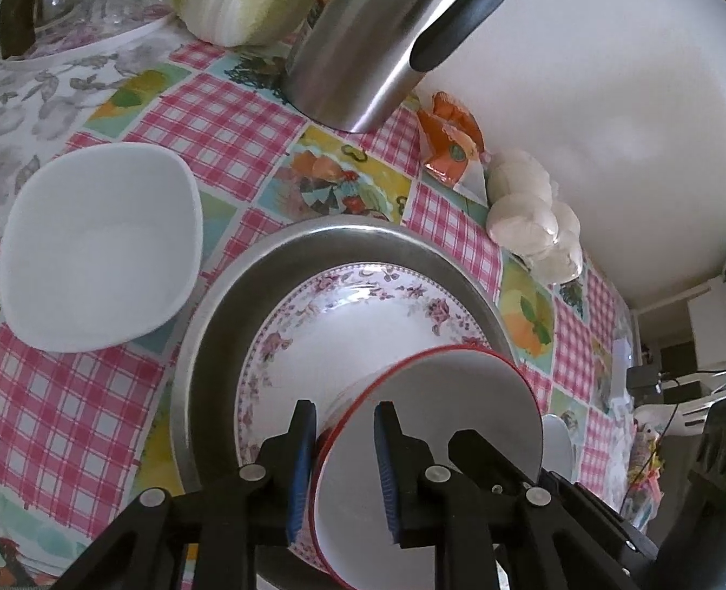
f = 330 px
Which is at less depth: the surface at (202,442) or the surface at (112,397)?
The surface at (202,442)
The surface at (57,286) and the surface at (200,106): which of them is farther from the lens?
The surface at (200,106)
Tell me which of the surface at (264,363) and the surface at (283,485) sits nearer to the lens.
The surface at (283,485)
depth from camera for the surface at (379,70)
23.4 centimetres
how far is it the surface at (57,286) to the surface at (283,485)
18.3 centimetres
